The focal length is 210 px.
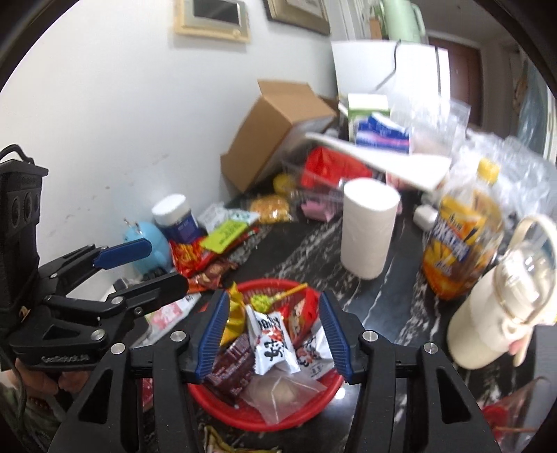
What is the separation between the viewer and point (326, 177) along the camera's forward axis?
1.367 ft

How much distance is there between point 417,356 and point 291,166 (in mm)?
406

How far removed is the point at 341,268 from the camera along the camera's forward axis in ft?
1.079

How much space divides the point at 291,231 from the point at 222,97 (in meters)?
0.373

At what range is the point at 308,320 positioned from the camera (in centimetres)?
20.9

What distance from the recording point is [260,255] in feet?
1.258

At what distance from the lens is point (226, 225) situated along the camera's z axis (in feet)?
1.322

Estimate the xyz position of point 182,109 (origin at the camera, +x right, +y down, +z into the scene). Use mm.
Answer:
(-197, -277, 371)

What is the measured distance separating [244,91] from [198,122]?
17.9cm

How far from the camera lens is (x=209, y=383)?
0.588 ft

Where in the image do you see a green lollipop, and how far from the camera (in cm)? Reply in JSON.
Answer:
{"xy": [261, 301], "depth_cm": 25.4}

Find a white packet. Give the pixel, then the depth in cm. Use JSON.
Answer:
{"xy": [275, 343], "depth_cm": 19.0}

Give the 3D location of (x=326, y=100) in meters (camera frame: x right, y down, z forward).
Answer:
(0.154, -0.408, 0.527)

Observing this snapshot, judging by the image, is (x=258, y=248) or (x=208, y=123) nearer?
(x=258, y=248)

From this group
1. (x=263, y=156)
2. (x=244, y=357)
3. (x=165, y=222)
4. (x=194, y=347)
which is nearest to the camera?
(x=194, y=347)

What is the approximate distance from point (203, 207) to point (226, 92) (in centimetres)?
30.1

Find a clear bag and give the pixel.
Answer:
(282, 390)

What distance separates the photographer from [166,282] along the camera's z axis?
0.375 ft

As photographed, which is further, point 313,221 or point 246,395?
point 313,221

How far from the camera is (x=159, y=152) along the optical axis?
367mm
